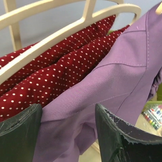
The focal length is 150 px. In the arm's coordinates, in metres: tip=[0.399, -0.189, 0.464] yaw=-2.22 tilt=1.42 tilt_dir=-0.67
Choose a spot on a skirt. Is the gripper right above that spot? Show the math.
Skirt: at (119, 77)
Spot straight below the gripper: (67, 106)
Offset right in the picture ≈ 0.051 m
Offset up in the picture ≈ 0.029 m
Picture right, in the arm's axes = (cos(yaw), sin(yaw)) = (cos(-2.22), sin(-2.22)) = (-0.605, -0.797)
Picture up, in the arm's axes = (-sin(yaw), cos(yaw)) = (0.797, -0.605)
Move = offset right · picture right + offset up · picture up = 0.051 · (-0.605, -0.797) + 0.029 · (0.797, -0.605) = (-0.008, -0.058) m
Goal = tip + move = (0.399, -0.189) + (-0.008, -0.058) = (0.391, -0.247) m
Length of the move = √((-0.008)² + (-0.058)²) = 0.059 m
Lined up (within 0.02 m)? 0.059 ≥ 0.02, so no
